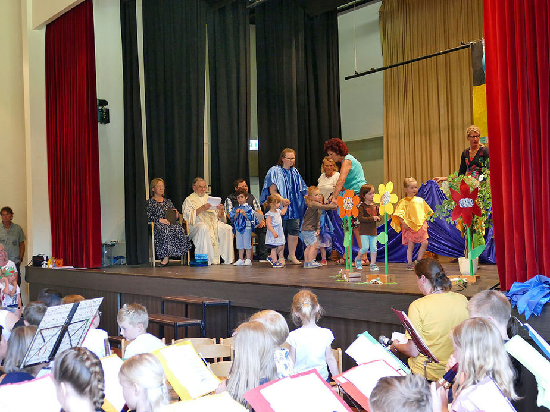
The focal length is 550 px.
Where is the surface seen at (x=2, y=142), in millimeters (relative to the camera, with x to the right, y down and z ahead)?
(-4519, -1045, 9188)

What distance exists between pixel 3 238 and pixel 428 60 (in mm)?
8191

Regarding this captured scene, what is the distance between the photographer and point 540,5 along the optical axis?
11.0ft

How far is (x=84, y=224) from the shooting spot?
8.37 metres

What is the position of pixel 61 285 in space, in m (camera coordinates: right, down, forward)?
(-3.10, 1.15, 8.03)

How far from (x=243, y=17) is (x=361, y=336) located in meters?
7.90

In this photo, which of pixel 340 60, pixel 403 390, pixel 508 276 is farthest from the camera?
pixel 340 60

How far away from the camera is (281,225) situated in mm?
7188

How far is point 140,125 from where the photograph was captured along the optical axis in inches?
330

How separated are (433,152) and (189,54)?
4875mm

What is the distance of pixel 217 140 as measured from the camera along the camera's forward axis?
917 cm

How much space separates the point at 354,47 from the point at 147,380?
10939 millimetres

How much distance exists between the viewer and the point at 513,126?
136 inches

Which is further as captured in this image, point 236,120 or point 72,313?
point 236,120

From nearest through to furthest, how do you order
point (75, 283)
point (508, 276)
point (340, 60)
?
1. point (508, 276)
2. point (75, 283)
3. point (340, 60)

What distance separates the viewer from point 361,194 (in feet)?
20.2

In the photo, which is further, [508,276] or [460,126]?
[460,126]

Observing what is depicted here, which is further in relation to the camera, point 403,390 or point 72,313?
point 72,313

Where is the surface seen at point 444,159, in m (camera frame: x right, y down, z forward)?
(3.17, -0.87, 10.40)

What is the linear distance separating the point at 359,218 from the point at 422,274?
9.86 feet

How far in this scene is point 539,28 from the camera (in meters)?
3.34

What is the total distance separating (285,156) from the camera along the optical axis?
726 centimetres

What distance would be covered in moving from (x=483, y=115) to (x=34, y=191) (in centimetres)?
707
